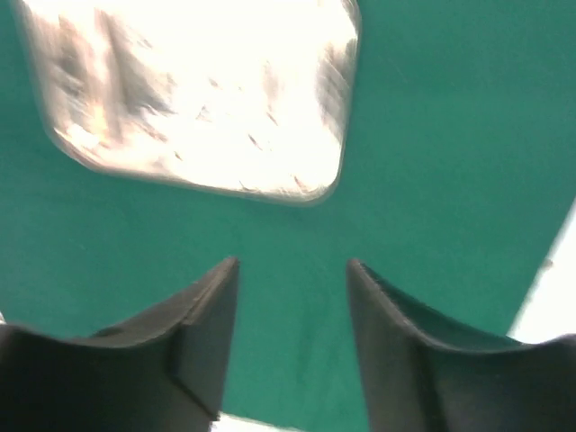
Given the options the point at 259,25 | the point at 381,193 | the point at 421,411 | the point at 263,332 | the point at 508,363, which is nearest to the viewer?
the point at 508,363

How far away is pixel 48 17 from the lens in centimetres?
27.4

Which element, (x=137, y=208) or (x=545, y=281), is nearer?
(x=545, y=281)

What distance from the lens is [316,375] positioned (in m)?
0.403

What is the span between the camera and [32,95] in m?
0.308

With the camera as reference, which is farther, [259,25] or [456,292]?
[456,292]

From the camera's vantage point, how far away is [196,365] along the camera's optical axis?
0.081 metres

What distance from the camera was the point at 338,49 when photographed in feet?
0.804

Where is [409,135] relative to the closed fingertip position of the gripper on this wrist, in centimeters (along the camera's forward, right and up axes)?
(11.4, 8.6, 8.2)

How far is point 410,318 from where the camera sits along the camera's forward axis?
82mm

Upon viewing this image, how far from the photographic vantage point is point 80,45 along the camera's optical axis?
0.278m

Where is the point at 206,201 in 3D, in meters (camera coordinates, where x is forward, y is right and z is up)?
(0.323, -0.081, 0.019)

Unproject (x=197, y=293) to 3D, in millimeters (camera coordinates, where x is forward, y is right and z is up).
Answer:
(100, -28, -20)

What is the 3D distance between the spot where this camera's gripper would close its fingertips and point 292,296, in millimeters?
215

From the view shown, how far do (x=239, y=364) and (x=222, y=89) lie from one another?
31.1 centimetres

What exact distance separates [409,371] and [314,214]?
0.245 meters

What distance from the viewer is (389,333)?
0.078 m

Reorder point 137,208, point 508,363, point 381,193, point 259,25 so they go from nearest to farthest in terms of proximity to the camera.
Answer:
point 508,363 < point 259,25 < point 381,193 < point 137,208

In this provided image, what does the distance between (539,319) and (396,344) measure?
31.9cm

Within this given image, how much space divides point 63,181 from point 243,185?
187 mm

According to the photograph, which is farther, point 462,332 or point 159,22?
point 159,22

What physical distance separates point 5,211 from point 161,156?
21.5cm

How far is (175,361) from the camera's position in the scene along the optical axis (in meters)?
0.067

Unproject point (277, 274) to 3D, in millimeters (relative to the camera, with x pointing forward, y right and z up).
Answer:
(347, -17, -52)

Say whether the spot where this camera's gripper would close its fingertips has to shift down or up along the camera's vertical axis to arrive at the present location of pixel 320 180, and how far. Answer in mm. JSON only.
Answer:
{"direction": "up", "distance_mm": 52}

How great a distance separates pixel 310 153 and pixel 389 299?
0.201 m

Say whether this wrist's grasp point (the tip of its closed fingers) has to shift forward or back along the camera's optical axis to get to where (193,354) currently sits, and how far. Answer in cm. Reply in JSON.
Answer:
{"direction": "back", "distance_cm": 7.0}
